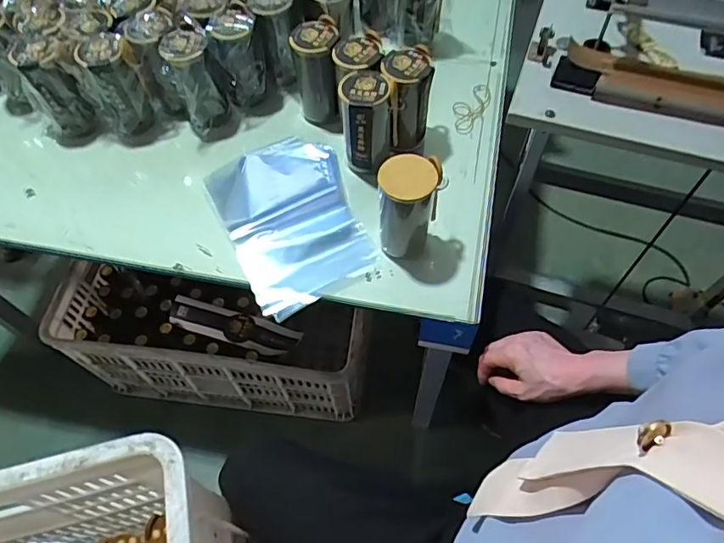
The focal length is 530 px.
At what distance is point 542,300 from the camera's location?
4.213ft

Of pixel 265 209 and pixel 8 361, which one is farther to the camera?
pixel 8 361

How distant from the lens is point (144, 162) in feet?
2.61

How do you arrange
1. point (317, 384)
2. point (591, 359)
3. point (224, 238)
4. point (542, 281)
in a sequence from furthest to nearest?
point (542, 281), point (317, 384), point (224, 238), point (591, 359)

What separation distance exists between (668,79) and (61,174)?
81.7 centimetres

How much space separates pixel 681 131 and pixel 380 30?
0.60 meters

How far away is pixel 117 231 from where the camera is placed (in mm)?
732

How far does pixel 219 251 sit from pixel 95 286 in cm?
51.4

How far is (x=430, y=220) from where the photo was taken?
2.261 ft

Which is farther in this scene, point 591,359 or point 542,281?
point 542,281

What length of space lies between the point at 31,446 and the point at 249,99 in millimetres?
889

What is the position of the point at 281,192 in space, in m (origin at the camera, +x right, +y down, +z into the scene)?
(-0.114, -0.113, 0.755)

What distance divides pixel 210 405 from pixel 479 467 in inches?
23.37

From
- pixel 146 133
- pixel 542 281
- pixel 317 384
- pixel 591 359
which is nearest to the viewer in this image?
pixel 591 359

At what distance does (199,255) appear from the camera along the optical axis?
70.5 cm

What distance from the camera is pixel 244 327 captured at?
40.63 inches

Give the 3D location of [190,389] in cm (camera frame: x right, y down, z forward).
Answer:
(-35.6, 24.4, 110.5)

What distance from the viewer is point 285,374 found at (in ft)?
3.16

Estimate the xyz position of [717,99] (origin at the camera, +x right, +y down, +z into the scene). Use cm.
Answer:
(40.0, -19.3, 59.8)

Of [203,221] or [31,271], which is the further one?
[31,271]

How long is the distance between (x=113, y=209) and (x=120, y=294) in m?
0.37

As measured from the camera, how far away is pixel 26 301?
1336mm

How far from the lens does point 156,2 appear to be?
772 millimetres
